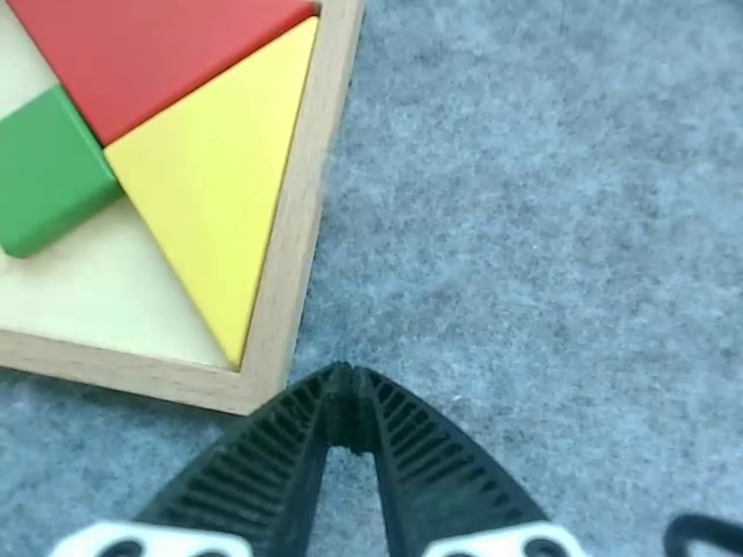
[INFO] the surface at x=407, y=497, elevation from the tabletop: 5.0 cm.
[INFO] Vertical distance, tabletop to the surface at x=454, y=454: 4.0 cm.
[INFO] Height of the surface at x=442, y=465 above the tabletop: 4.3 cm.
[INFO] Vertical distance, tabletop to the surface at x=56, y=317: 0.0 cm.
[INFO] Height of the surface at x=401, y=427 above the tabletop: 3.6 cm.
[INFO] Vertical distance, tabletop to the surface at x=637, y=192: 0.0 cm.
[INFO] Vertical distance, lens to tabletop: 13.8 cm.
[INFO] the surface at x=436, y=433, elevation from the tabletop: 3.5 cm.
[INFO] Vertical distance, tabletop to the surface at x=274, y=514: 5.4 cm.
